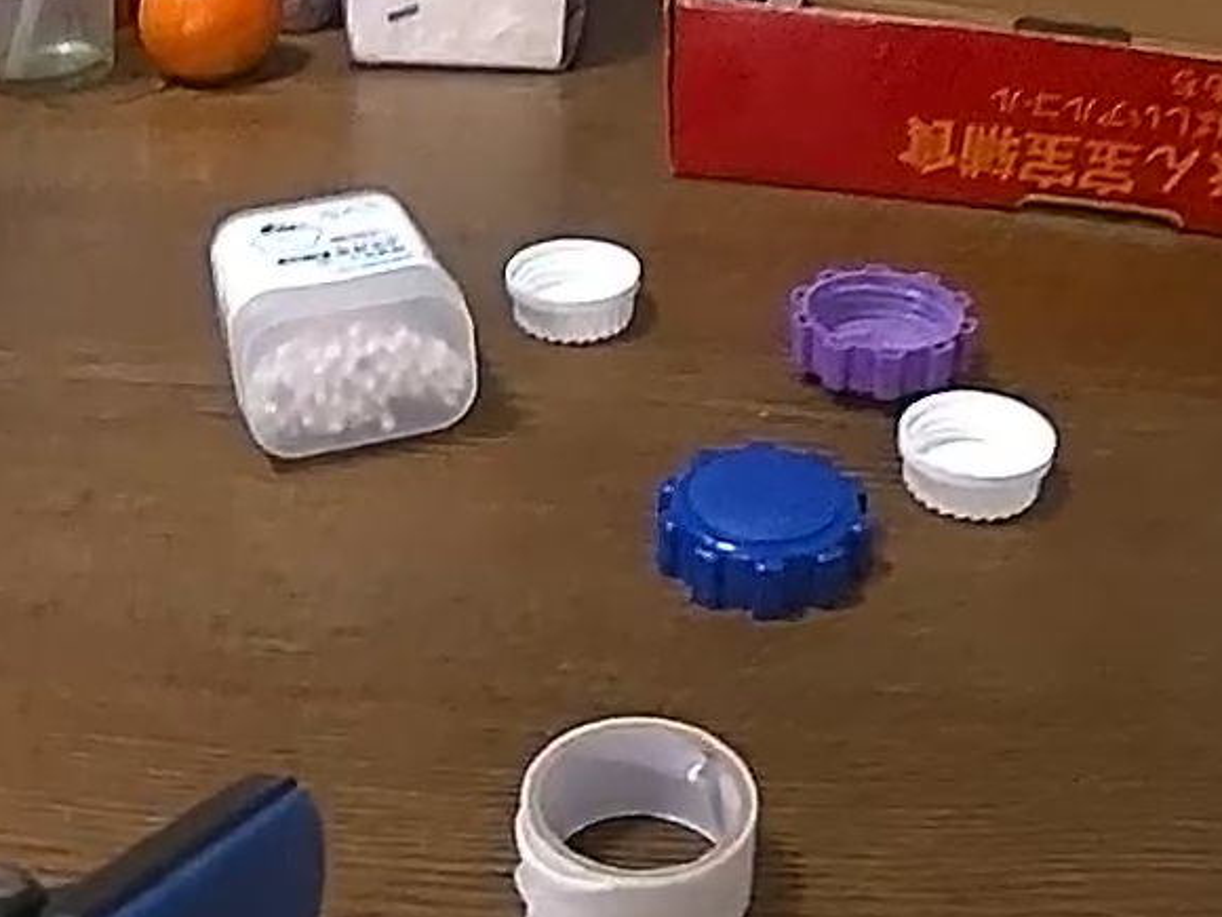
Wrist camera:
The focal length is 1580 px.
### right or left: to end up in the horizontal centre of the frame, which way does the purple ridged lid at (881, 323) move?
left

### How do I get the purple ridged lid at (881, 323) to the location of the blue ridged lid at (761, 523)? Answer in camera directions: left/right, up/down, forward/back.
left by 32 mm, down by 53 mm, back by 99 mm

### If the gripper fingers can only open to 30 mm, is the purple ridged lid at (881, 323) too wide to fit between them?
yes

